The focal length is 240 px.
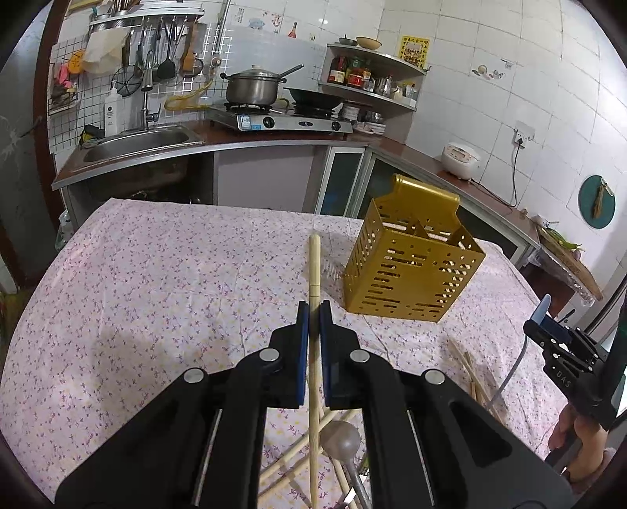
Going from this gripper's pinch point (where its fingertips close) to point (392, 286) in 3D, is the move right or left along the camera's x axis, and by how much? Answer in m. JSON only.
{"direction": "right", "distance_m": 0.095}

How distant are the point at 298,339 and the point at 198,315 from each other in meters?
0.21

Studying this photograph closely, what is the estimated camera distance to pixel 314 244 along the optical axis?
0.451 feet

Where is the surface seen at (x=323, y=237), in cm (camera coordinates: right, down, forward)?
(1.7, -2.1, 42.0)

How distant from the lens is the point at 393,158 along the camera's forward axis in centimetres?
122.8

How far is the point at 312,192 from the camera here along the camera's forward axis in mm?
1320

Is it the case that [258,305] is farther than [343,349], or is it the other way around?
[258,305]

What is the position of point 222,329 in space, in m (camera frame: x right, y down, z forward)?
(-0.100, 0.087, 0.244)

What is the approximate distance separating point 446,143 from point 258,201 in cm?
137.4

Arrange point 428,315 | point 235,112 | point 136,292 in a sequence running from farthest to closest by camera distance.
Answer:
point 235,112 → point 428,315 → point 136,292

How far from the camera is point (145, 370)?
17.6 centimetres

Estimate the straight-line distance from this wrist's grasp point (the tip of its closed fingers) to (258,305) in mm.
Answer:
167

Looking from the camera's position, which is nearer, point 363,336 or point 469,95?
point 363,336

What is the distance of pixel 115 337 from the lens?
188 millimetres

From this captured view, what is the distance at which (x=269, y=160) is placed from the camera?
1019 mm

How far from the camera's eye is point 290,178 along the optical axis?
3.888 feet

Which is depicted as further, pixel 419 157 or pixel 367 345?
pixel 419 157

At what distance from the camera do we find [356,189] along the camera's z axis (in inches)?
58.66

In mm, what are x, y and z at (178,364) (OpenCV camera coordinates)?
(-135, 115, 195)

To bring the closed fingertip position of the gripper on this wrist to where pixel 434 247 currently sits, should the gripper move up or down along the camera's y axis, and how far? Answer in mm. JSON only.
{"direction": "up", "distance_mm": 38}

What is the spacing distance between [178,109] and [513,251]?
1.80 metres

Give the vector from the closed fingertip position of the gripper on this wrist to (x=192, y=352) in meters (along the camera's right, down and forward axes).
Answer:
(-0.124, 0.071, 0.081)

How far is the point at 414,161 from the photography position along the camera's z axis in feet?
3.94

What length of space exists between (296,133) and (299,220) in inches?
30.68

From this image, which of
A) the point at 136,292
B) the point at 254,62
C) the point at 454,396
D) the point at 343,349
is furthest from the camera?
the point at 254,62

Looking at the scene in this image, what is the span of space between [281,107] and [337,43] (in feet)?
2.42

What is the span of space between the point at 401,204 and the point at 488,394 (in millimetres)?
295
